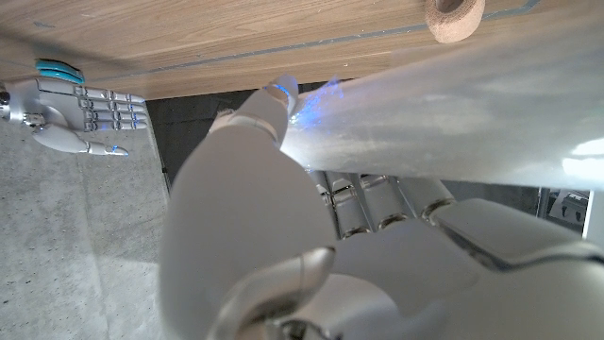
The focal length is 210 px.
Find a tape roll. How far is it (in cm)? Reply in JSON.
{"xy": [454, 17], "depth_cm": 25.9}
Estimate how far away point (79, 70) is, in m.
0.533
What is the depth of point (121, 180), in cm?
92.1
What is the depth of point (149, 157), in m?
1.047
